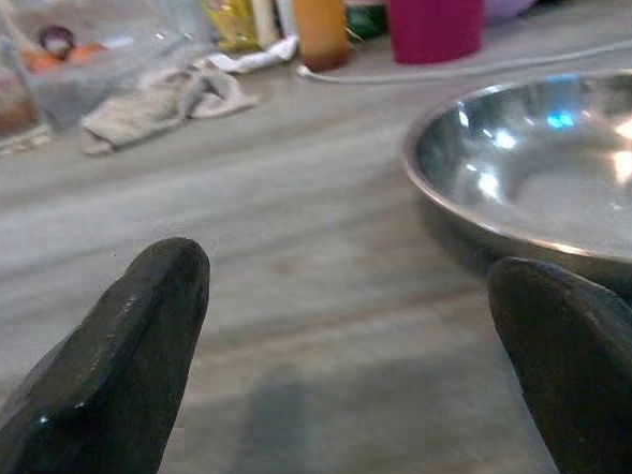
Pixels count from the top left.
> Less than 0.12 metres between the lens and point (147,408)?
Yes.
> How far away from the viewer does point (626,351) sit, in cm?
Looks like 6.0 centimetres.
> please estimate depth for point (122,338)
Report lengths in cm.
Estimated at 6.3 centimetres.
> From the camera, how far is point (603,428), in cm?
Looks like 6.4 centimetres.
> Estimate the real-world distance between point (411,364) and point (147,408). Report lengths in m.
Straight line: 0.081 metres.
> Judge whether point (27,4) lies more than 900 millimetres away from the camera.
No.
